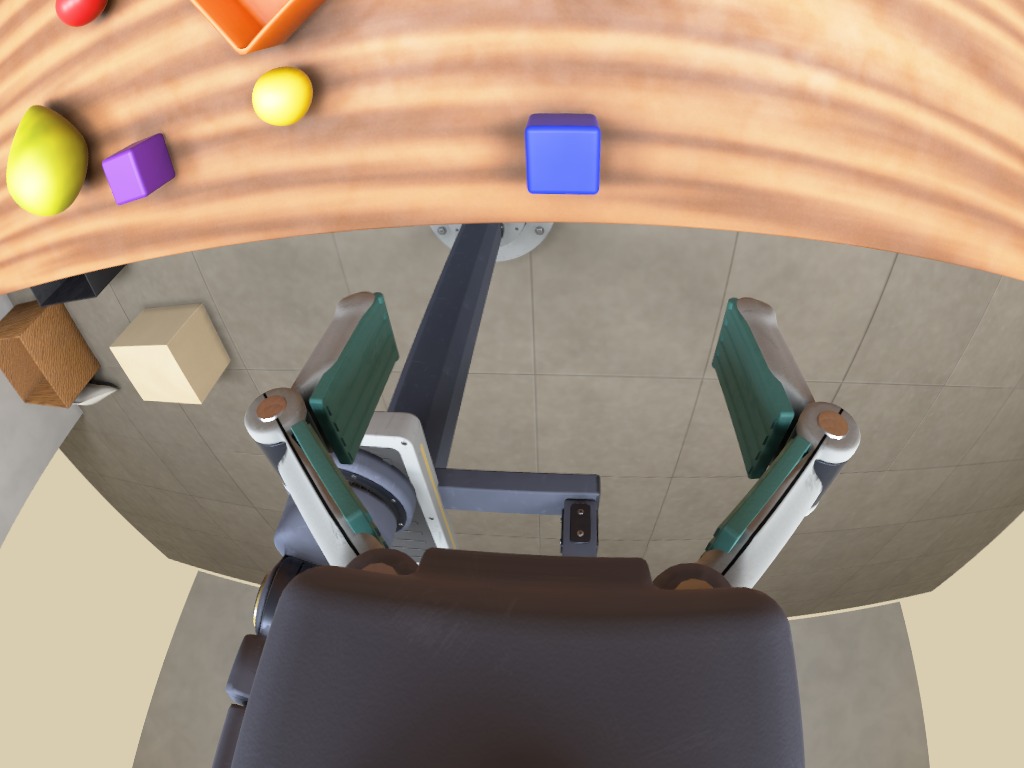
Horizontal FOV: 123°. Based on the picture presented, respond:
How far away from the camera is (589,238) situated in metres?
1.29

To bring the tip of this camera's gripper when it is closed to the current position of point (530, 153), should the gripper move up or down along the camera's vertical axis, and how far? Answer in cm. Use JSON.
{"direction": "up", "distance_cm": 12.0}

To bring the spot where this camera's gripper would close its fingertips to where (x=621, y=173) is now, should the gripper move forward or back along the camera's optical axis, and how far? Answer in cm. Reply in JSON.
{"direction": "forward", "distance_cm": 17.2}

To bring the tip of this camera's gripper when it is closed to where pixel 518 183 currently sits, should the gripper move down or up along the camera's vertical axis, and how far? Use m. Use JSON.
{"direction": "up", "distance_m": 0.126}

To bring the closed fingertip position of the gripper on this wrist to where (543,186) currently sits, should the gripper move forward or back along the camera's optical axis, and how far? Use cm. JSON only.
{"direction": "forward", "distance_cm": 14.1}

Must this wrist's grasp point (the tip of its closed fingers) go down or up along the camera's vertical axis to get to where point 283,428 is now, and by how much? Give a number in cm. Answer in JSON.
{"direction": "down", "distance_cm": 2.6}

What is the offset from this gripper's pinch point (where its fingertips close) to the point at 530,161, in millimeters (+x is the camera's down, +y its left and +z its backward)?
(-116, 1, -131)

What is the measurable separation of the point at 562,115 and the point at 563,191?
54 mm

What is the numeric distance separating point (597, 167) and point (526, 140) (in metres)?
0.04

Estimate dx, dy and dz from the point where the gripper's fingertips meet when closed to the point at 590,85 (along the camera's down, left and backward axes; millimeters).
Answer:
(-176, -39, -131)

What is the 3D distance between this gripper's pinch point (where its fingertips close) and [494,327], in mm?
1420

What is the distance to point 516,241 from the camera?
1.27 meters

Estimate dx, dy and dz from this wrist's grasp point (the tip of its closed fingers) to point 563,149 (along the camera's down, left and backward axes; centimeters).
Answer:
(-12.1, -1.8, -12.3)

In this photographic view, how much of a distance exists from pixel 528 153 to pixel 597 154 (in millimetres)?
41

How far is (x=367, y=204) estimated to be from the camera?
1.113 feet

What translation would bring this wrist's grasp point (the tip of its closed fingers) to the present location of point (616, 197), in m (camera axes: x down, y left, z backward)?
(-0.117, -0.063, -0.185)

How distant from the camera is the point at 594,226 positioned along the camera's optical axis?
4.144 feet

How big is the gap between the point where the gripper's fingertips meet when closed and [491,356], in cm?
150.1

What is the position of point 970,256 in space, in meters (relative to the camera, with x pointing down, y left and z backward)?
(-0.119, -0.426, -0.288)

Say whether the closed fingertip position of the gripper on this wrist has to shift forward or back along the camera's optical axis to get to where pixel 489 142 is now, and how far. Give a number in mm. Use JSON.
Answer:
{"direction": "forward", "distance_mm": 165}
